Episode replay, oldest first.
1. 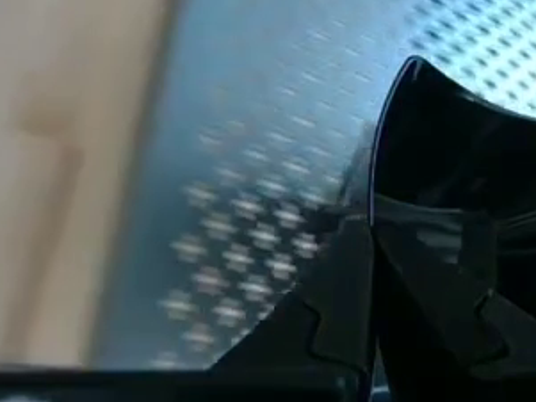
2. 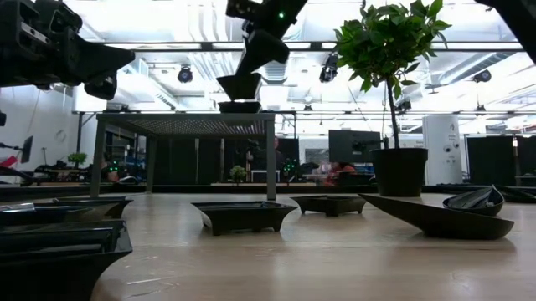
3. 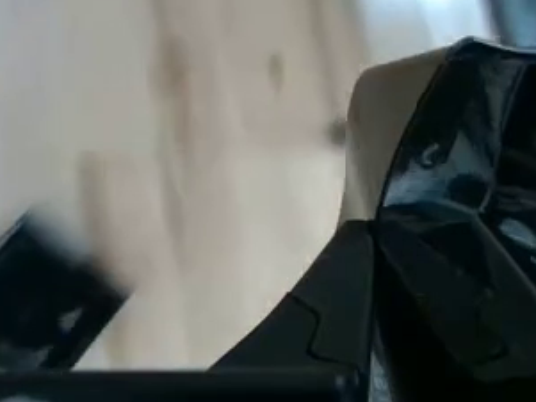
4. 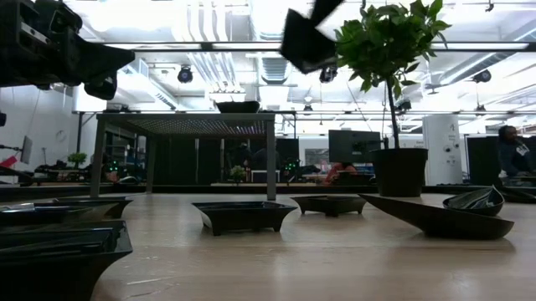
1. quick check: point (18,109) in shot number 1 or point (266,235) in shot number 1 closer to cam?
It's point (266,235) in shot number 1.
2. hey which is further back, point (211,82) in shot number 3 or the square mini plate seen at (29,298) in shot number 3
point (211,82) in shot number 3
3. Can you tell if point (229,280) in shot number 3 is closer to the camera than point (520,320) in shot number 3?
no
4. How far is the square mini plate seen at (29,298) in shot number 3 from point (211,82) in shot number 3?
It's about 5.9 inches.
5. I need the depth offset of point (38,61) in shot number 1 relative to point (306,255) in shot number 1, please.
That's about 4.2 inches.
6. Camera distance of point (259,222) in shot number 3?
I'd estimate 13.8 inches.
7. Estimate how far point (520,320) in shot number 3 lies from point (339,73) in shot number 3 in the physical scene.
13.4 inches or so.
